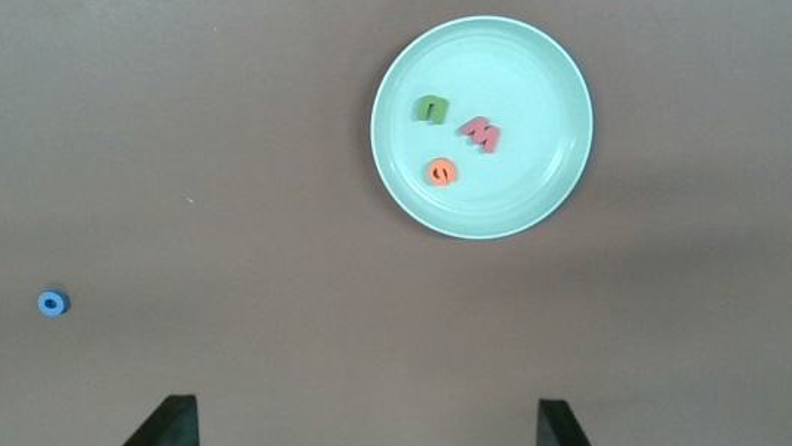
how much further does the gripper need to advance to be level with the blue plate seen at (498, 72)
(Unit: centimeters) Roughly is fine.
Still 37 cm.
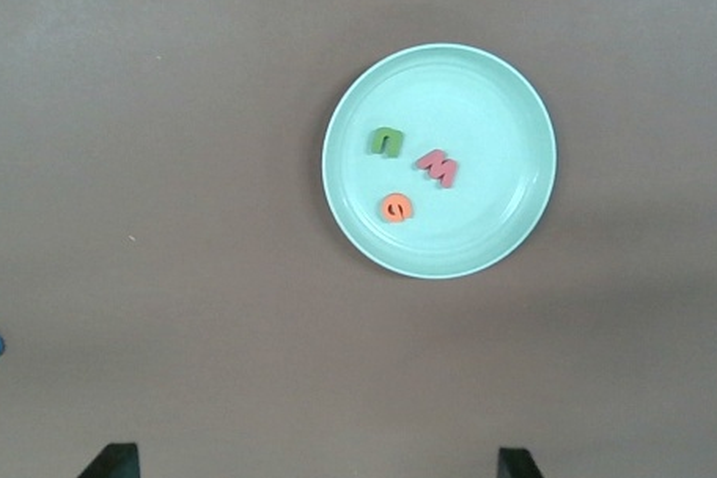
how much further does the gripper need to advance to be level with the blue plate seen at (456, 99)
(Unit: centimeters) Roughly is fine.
Still 37 cm.
